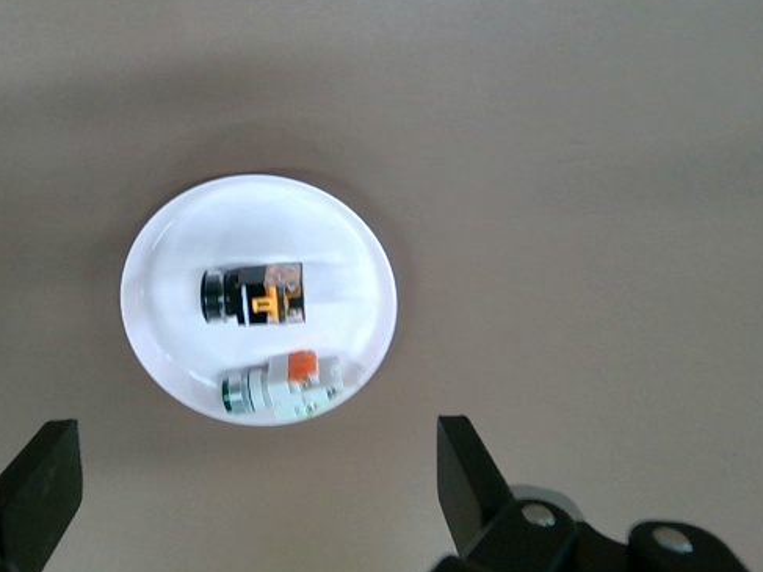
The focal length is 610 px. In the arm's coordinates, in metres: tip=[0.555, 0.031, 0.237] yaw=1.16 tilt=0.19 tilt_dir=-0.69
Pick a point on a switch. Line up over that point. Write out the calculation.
Switch: pixel (254, 295)
Spot straight below the gripper: (295, 193)
Gap right in the picture ≈ -0.026 m
Gap up in the picture ≈ -0.058 m
Picture right, in the arm's axes = (cos(yaw), sin(yaw)) = (cos(1.16), sin(1.16)) = (0.399, 0.917)
Picture up, in the arm's axes = (-sin(yaw), cos(yaw)) = (-0.917, 0.399)
Move = gap right × picture right + gap up × picture up = -0.026 × (0.399, 0.917) + (-0.058) × (-0.917, 0.399) = (0.043, -0.047) m
New position = tip + move = (0.555, 0.031) + (0.043, -0.047) = (0.598, -0.016) m
Distance to move = √(0.043² + (-0.047)²) = 0.064 m
Lined up before moving (within 0.02 m)? 0.064 ≥ 0.02, so no
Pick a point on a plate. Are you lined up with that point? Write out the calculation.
Plate: pixel (163, 331)
Spot straight below the gripper: (295, 193)
Gap right in the picture ≈ -0.094 m
Gap up in the picture ≈ -0.101 m
Picture right, in the arm's axes = (cos(yaw), sin(yaw)) = (cos(1.16), sin(1.16)) = (0.399, 0.917)
Picture up, in the arm's axes = (-sin(yaw), cos(yaw)) = (-0.917, 0.399)
Move = gap right × picture right + gap up × picture up = -0.094 × (0.399, 0.917) + (-0.101) × (-0.917, 0.399) = (0.055, -0.126) m
New position = tip + move = (0.555, 0.031) + (0.055, -0.126) = (0.610, -0.095) m
Distance to move = √(0.055² + (-0.126)²) = 0.137 m
Lined up (within 0.02 m)? 0.137 ≥ 0.02, so no
